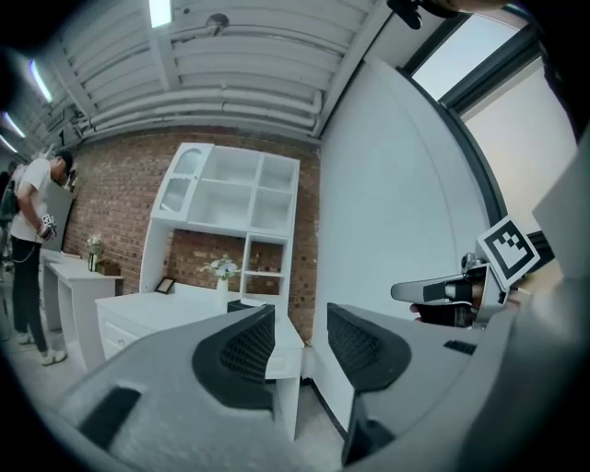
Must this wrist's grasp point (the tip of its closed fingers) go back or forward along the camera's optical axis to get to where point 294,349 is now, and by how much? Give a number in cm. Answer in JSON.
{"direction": "forward", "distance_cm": 34.9}

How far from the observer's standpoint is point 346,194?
0.932 metres

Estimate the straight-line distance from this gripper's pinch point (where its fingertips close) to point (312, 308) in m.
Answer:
1.180

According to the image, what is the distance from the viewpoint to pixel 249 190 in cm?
93.7

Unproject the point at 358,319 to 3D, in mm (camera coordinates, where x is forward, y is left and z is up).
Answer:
(78, -39, -54)

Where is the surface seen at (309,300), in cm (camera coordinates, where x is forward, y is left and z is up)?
(113.8, -9.5, -56.2)

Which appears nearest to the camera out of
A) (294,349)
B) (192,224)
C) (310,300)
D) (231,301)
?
(294,349)

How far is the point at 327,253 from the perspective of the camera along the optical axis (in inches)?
42.45

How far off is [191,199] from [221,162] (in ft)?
1.541

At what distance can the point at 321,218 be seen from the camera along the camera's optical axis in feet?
4.210

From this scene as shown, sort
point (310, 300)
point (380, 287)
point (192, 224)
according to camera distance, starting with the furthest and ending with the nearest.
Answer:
1. point (310, 300)
2. point (192, 224)
3. point (380, 287)

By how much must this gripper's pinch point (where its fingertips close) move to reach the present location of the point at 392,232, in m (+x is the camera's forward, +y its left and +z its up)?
(0.435, -0.404, 0.068)

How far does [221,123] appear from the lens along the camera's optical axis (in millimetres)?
1238

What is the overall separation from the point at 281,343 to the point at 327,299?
58.1cm

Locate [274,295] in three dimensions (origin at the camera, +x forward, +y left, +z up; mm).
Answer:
(1006, 183, -453)

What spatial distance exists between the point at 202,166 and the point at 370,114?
1207mm

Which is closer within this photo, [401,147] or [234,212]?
[401,147]

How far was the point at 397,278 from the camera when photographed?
48.0 cm

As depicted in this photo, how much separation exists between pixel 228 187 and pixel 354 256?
3.142ft

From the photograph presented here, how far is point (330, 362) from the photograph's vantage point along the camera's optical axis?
0.756 m

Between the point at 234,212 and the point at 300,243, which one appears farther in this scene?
the point at 300,243

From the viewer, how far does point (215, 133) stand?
3.966 feet

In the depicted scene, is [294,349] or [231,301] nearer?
[294,349]

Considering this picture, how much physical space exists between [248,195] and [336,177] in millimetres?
731

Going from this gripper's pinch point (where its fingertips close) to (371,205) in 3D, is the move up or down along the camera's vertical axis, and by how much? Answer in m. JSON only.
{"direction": "up", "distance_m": 0.220}

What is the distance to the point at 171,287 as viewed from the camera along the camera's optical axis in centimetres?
79.7

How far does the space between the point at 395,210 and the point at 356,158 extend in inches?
20.79
